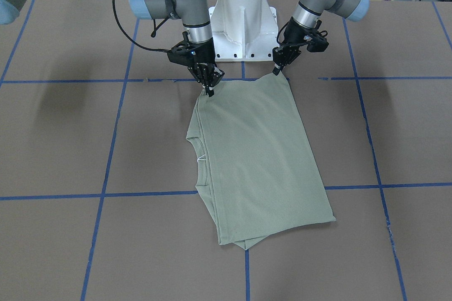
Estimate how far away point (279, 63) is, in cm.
93.4
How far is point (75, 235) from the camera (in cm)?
76.2
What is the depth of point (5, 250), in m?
0.736
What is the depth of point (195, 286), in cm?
72.5
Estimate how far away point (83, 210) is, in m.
0.790
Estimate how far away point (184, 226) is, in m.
0.784
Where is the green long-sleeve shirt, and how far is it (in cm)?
(263, 179), 84.2 cm
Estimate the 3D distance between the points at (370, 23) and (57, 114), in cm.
116.5
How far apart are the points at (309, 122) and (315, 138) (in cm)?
6.1
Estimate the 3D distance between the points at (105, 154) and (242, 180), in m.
0.419
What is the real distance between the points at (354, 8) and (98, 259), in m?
0.971
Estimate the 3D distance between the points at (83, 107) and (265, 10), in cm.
67.9
